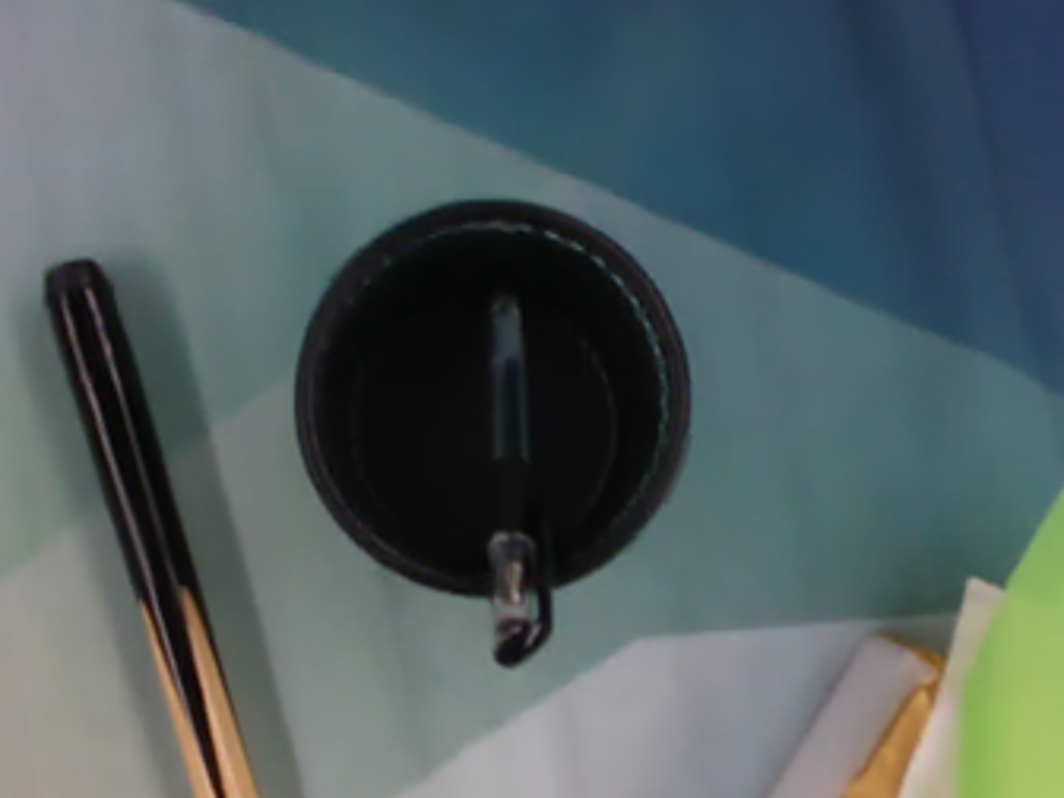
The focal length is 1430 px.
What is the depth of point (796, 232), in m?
0.421
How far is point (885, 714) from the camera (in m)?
0.378
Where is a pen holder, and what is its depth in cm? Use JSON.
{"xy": [495, 359], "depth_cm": 39.3}
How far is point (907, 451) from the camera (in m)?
0.422
